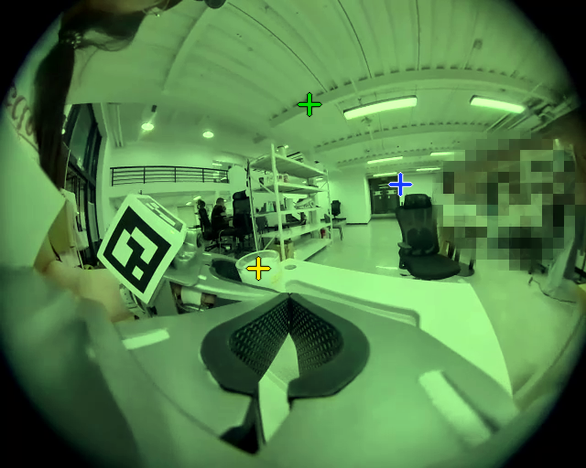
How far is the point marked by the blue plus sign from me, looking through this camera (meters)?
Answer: 4.79
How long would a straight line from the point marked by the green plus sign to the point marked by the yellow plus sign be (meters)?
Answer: 2.55
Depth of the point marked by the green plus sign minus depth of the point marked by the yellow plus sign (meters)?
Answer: 1.53
